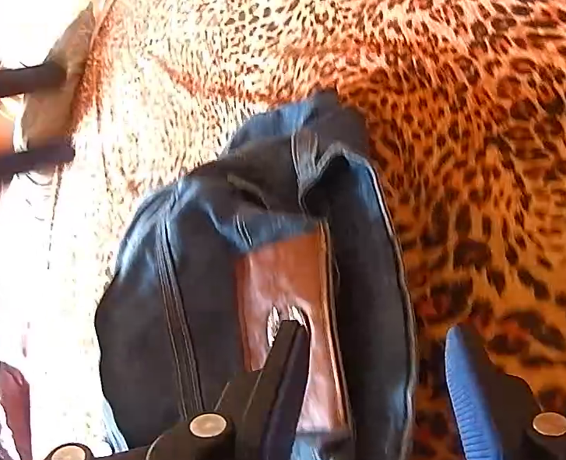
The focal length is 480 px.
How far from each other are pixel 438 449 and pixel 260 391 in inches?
4.85

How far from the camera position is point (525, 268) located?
17.0cm

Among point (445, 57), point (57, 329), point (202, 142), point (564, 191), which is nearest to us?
point (564, 191)

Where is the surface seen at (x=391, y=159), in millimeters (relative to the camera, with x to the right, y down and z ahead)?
(56, -36, 238)

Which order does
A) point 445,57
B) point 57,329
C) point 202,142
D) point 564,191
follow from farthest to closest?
point 57,329, point 202,142, point 445,57, point 564,191

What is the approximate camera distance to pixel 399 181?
23.0cm

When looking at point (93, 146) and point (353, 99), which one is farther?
point (93, 146)

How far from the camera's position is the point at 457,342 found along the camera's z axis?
0.102m

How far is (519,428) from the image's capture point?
73mm

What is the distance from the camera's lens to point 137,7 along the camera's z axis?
2.605 feet

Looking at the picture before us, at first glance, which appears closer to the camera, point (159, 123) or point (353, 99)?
point (353, 99)

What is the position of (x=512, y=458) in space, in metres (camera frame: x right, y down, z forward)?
(0.038, 0.040, 0.068)

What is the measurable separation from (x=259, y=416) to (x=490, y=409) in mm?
44

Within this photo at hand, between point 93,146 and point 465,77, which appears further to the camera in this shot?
point 93,146

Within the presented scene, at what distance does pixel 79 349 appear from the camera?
0.513 m

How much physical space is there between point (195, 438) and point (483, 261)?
14.8 centimetres

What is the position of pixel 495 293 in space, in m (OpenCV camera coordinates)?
(0.085, 0.027, 0.177)

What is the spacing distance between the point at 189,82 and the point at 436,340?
38.2cm

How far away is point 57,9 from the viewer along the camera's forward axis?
1.817m

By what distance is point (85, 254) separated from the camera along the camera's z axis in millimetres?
568

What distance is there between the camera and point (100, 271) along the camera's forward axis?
511 millimetres

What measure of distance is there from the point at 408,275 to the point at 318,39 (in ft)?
0.636

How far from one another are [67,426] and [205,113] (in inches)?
15.93
